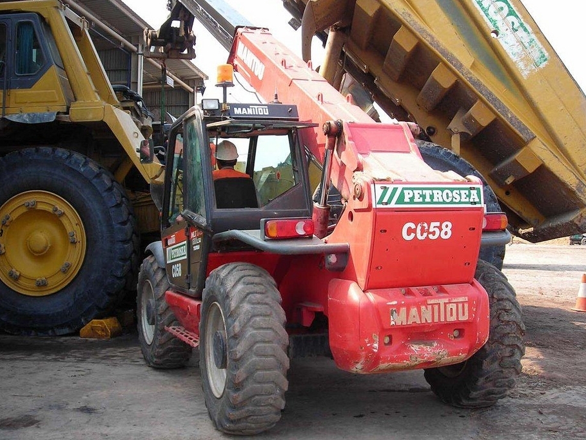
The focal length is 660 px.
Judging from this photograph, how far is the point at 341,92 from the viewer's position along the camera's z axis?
830 centimetres

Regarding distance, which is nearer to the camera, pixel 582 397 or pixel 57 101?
pixel 582 397

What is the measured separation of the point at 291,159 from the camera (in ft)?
15.9

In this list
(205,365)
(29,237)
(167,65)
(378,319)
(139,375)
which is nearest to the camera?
(378,319)

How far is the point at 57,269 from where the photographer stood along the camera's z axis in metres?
6.85

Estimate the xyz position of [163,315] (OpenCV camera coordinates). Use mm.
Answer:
(-1074, 788, 5483)

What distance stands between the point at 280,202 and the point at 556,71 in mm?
3108

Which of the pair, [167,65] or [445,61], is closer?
[445,61]

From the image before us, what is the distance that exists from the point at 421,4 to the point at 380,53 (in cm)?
114

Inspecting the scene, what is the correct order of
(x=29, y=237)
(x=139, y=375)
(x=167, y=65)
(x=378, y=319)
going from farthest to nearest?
(x=167, y=65) > (x=29, y=237) > (x=139, y=375) > (x=378, y=319)

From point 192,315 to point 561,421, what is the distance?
2.52 m

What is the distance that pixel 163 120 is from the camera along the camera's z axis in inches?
309

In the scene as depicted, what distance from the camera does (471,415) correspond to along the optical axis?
432 centimetres

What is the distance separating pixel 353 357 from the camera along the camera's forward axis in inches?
143

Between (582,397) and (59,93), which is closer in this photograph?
(582,397)

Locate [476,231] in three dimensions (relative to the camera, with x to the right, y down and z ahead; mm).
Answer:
(1049, 65, 3800)

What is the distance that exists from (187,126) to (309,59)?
7.84 feet

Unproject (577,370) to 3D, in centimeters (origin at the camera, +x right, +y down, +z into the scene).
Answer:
(240, 127, 561)

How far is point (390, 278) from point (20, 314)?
4543mm

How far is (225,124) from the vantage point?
4.48m

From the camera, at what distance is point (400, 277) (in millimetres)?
3695

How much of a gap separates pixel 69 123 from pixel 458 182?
192 inches

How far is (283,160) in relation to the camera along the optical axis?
494 centimetres
